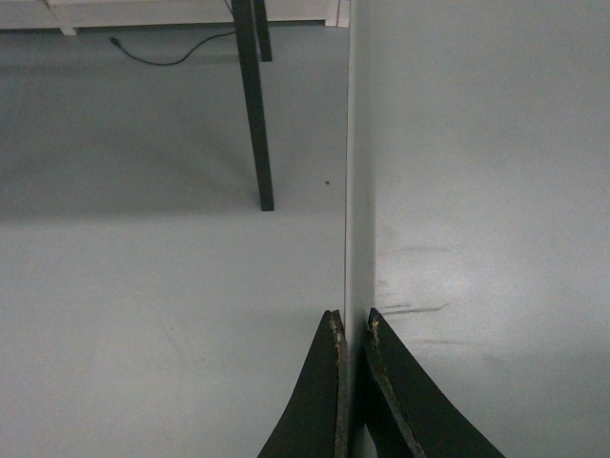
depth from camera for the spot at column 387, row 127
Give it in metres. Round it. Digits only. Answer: 0.13
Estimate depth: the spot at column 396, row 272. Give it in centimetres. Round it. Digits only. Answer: 11
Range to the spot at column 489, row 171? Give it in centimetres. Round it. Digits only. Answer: 12
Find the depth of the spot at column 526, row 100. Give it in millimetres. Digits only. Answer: 130
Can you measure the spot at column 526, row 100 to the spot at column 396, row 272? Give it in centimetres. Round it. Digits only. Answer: 8
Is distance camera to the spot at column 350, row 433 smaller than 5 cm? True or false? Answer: false
